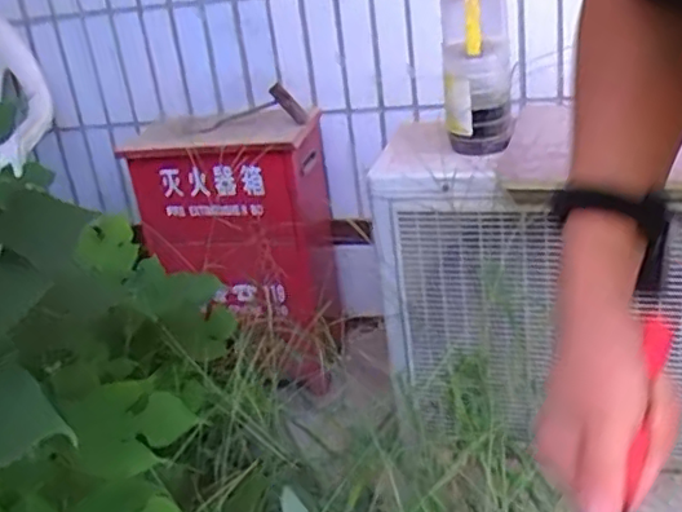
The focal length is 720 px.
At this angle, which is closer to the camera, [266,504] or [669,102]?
[669,102]

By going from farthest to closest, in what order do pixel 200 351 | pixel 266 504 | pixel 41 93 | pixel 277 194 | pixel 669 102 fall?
pixel 41 93
pixel 277 194
pixel 200 351
pixel 266 504
pixel 669 102

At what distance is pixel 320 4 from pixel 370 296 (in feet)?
2.123

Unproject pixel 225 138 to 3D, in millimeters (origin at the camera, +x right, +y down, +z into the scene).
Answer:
(-223, -226, 1390)

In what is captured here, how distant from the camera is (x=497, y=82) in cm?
108.6

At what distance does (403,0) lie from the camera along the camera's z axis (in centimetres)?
134.8

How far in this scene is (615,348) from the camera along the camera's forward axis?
16.56 inches

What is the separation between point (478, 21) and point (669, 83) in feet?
2.032

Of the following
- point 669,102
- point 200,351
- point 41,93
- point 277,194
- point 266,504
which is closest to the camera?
point 669,102

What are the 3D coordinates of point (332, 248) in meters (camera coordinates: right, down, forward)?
(-0.018, -0.015, 1.525)

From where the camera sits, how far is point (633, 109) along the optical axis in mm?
448

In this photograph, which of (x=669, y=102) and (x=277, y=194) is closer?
(x=669, y=102)

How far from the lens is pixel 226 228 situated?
1.313 m

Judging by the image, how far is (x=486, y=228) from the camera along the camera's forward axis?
3.562 ft

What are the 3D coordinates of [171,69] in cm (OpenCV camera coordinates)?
(-34.8, -38.3, 147.3)

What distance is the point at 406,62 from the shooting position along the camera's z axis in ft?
4.586

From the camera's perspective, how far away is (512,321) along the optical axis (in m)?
1.125

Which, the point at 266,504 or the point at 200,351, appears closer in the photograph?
the point at 266,504

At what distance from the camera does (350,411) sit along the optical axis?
1.490m

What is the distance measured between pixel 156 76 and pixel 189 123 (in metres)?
0.123

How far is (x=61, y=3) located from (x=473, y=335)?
104.4cm

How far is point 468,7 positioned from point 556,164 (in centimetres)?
25.7

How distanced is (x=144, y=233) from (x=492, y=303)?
638 mm
